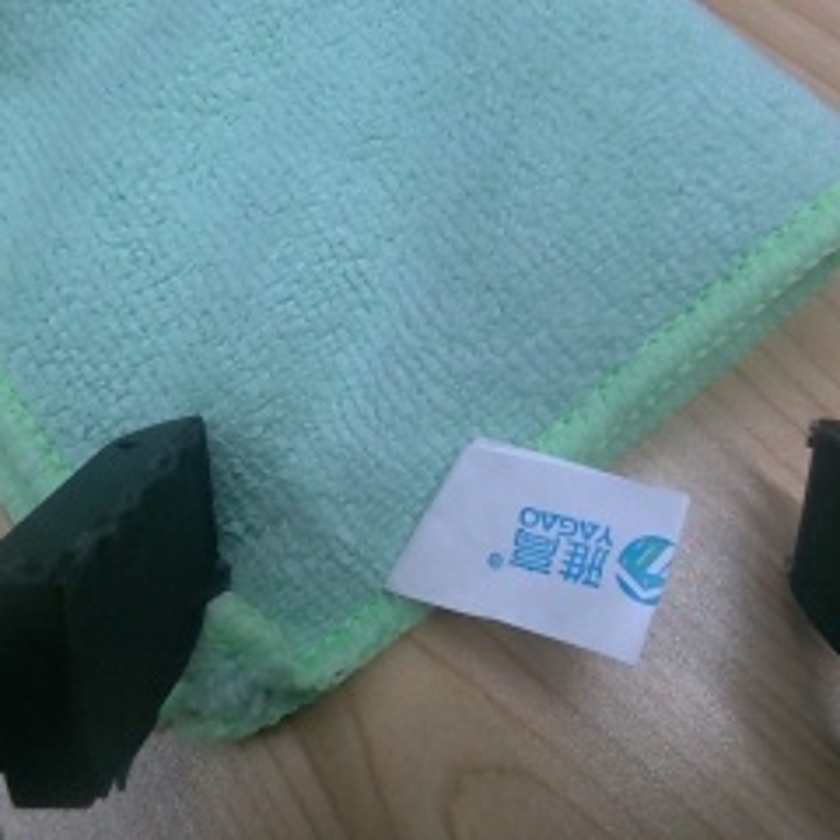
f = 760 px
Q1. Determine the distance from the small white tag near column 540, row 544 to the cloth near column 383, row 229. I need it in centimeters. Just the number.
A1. 4.5

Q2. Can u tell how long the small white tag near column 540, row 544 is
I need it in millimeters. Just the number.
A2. 29

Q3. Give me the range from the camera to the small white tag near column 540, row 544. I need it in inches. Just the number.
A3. 3.7

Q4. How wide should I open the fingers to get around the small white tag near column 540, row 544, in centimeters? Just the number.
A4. 2.0

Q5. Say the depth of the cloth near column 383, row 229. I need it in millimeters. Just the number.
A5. 99

